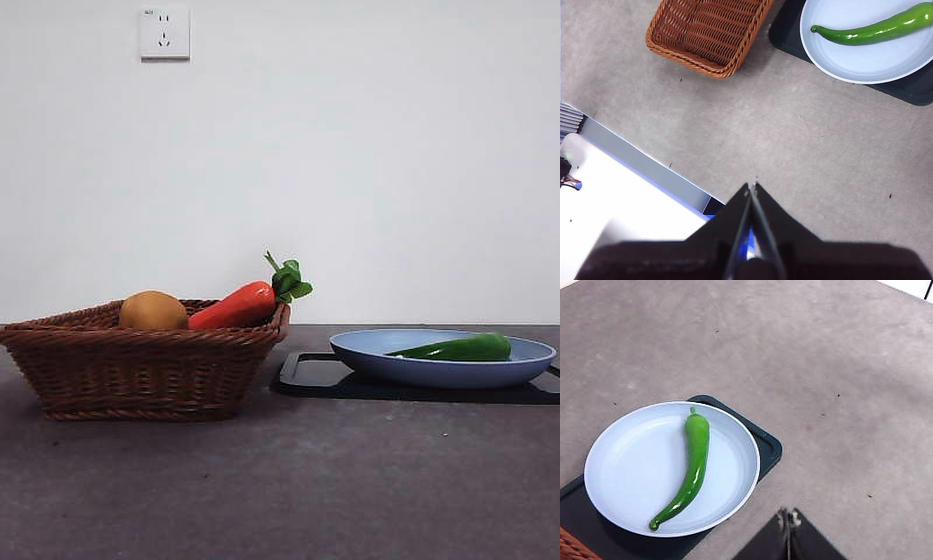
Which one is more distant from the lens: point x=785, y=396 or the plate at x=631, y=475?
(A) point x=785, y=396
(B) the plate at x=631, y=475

(A) point x=785, y=396

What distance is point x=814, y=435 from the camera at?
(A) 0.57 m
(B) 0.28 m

(A) 0.57 m

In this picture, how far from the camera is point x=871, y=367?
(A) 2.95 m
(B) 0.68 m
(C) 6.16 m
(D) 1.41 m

(B) 0.68 m

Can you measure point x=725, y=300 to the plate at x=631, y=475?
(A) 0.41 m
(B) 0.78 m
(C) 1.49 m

(A) 0.41 m

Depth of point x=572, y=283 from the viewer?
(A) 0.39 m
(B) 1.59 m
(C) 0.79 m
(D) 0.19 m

(C) 0.79 m

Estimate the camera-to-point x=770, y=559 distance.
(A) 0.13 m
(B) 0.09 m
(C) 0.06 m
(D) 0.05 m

(B) 0.09 m

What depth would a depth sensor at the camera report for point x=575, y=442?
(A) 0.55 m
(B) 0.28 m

(A) 0.55 m

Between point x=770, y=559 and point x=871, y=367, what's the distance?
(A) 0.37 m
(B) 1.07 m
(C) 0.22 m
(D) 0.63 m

(D) 0.63 m

